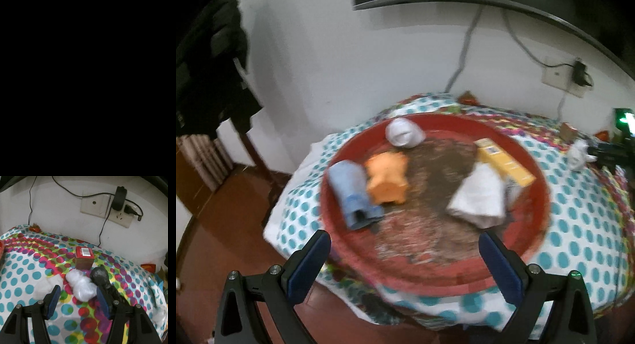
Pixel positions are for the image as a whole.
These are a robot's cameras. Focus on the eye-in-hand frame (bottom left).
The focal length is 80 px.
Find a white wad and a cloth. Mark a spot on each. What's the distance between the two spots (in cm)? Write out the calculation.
White wad: pixel (81, 286), depth ≈ 14.5 cm
Cloth: pixel (19, 266), depth ≈ 18.9 cm
Offset across the image ≈ 18.5 cm
Depth offset = 18.9 - 14.5 = 4.4 cm
Total distance = √(offset across the image² + depth offset²) = √(18.5² + 4.4²) = 19.0 cm
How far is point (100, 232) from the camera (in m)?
0.26
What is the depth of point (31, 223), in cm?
32.8
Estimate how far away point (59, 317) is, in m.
0.13
